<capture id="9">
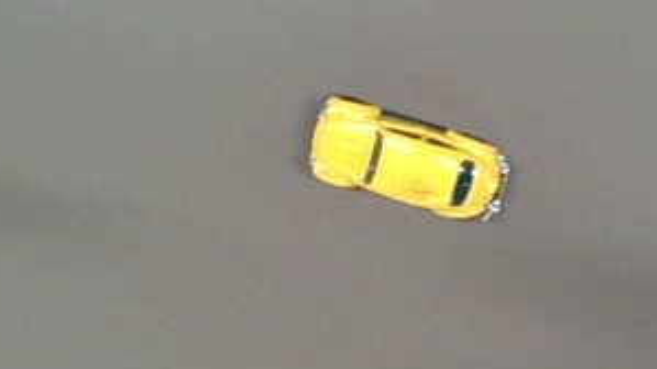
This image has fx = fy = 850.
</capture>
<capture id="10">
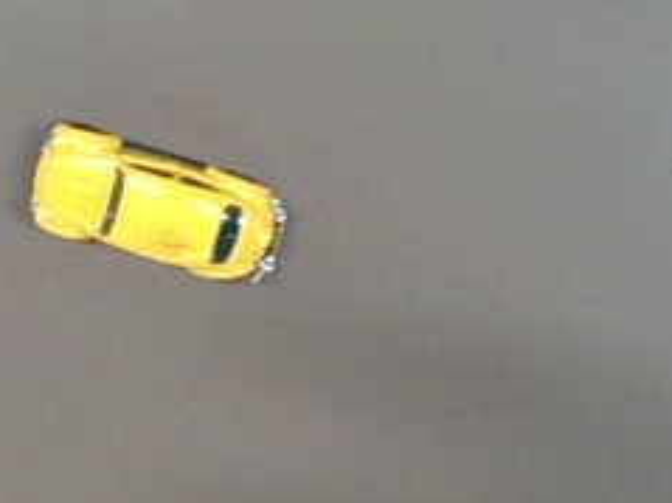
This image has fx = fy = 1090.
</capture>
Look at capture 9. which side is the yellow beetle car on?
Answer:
right
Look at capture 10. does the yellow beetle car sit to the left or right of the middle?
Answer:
left
